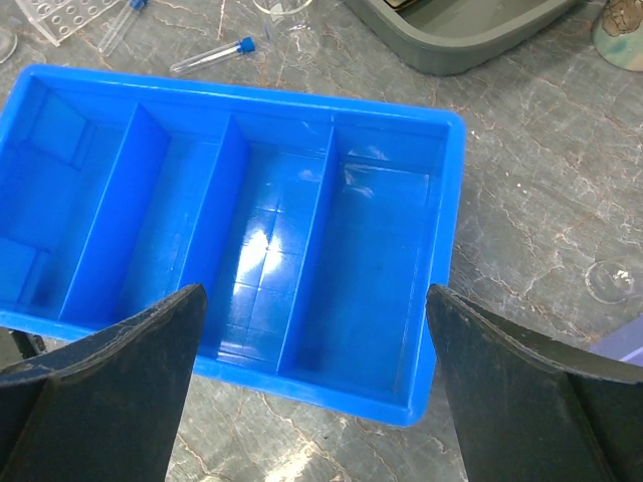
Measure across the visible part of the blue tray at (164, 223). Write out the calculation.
Real span ≈ 19.6 cm
Opposite edges: (201, 373), (239, 88)
Span in the image = √((239 − 201)² + (373 − 88)²) = 288 px
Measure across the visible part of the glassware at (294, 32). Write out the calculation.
Real span ≈ 5.7 cm
Opposite edges: (265, 32), (320, 32)
Span in the image = 320 − 265 = 55 px
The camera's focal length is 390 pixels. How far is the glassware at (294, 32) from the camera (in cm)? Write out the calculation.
Distance = focal length × real span / span in the image = 390 × 5.7 / 55 = 40.4 cm
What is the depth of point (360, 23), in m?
0.388
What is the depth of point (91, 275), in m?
0.301
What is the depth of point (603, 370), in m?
0.069
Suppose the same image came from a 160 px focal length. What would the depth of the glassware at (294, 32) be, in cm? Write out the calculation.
Distance = focal length × real span / span in the image = 160 × 5.7 / 55 = 16.6 cm
